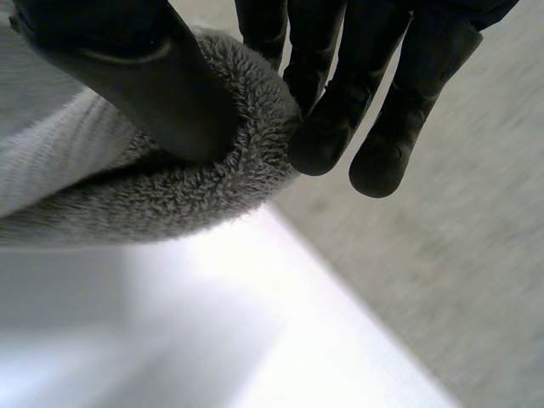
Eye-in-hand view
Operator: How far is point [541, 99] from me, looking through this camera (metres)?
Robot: It's 0.466m away.
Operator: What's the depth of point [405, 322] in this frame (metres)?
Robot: The camera is 0.571m from point [405, 322].
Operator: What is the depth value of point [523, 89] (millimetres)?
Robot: Its depth is about 474mm.
